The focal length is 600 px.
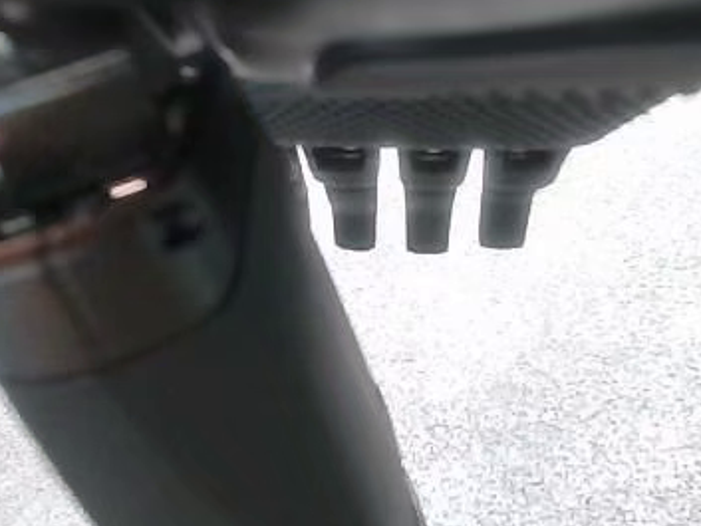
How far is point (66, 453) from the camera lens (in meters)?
0.072

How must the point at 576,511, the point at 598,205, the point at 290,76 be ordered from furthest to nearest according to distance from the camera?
the point at 598,205, the point at 576,511, the point at 290,76

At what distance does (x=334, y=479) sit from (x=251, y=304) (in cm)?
2.9

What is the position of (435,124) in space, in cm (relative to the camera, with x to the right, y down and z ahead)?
(1.1, -1.7, 7.4)

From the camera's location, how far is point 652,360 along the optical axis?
468 mm

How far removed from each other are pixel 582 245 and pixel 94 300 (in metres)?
0.538

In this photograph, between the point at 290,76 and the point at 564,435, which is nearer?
the point at 290,76

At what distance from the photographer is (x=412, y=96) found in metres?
0.066

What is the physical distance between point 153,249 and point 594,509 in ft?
1.498

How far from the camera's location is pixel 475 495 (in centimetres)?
46.3

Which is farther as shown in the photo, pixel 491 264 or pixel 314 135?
pixel 491 264

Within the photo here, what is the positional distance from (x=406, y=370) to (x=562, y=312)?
0.486 feet

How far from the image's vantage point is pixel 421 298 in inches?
22.66

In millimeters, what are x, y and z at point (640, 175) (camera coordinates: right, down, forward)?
(276, -83, 563)

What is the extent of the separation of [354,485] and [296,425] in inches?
0.58

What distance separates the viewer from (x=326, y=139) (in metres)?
0.077

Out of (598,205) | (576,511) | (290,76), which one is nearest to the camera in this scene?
(290,76)

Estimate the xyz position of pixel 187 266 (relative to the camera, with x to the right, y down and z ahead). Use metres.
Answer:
(-0.017, 0.001, 0.066)

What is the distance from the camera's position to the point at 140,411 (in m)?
0.069

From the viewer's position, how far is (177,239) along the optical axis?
0.065 m

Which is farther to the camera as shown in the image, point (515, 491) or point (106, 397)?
point (515, 491)

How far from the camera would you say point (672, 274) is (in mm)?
500
